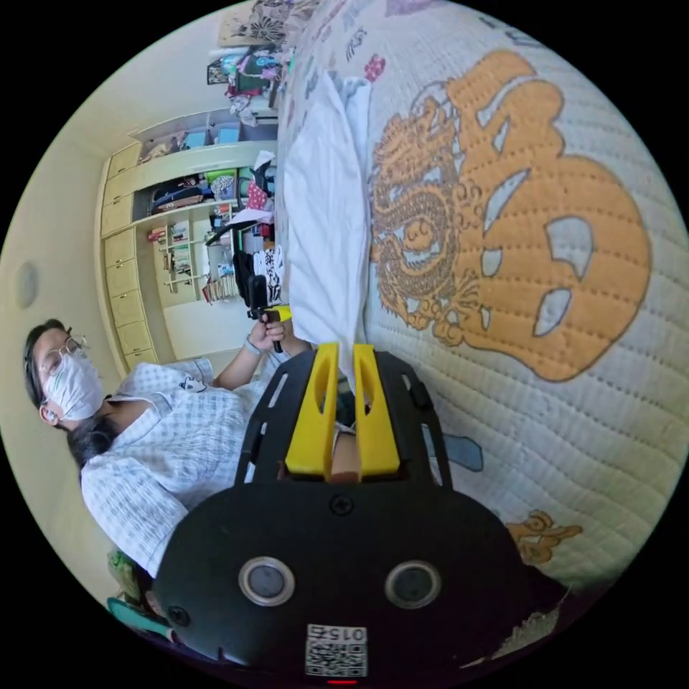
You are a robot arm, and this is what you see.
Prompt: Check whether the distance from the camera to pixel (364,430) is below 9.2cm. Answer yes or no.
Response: Yes.

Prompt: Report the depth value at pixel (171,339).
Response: 233.0cm.

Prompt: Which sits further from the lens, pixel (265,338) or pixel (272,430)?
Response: Pixel (265,338).

